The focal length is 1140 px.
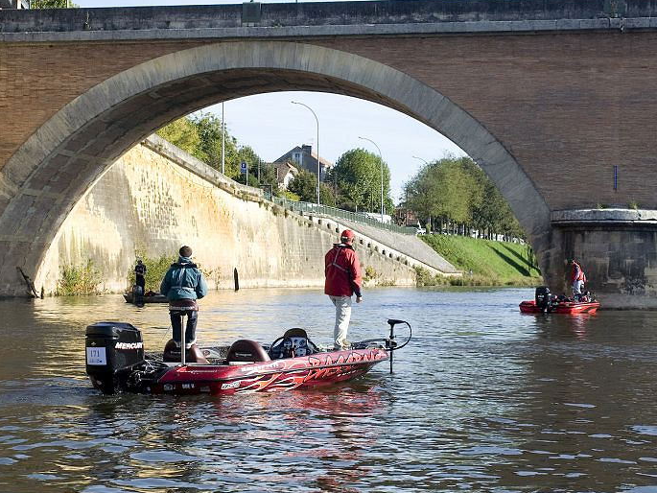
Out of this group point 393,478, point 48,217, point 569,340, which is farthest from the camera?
point 48,217

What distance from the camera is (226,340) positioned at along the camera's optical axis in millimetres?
20082

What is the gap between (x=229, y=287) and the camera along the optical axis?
57.1 meters

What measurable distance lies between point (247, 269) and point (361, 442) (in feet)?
165

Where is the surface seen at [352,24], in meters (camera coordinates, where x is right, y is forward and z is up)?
(0.64, 30.35, 5.91)

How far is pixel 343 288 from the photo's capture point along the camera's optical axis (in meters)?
14.9

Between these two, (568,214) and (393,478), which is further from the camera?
(568,214)

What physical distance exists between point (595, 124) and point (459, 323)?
6799 millimetres

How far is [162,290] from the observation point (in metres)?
13.7

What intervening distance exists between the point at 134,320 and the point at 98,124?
9380 millimetres

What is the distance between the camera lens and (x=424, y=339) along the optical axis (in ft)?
69.4

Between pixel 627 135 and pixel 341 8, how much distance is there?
822 centimetres

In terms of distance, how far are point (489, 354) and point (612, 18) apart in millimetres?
14116

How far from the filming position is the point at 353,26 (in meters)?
30.3

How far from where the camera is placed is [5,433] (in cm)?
1001

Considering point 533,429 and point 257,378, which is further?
point 257,378

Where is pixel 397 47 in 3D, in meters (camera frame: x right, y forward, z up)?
(1.83, 30.16, 5.26)

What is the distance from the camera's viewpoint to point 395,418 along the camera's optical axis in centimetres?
1106

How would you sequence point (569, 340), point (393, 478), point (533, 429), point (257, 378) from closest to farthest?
point (393, 478), point (533, 429), point (257, 378), point (569, 340)

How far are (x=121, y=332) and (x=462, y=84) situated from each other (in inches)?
765

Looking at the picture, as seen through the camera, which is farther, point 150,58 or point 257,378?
point 150,58

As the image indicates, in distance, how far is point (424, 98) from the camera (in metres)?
29.9

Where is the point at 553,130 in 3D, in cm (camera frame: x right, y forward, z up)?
(577, 2916, 296)
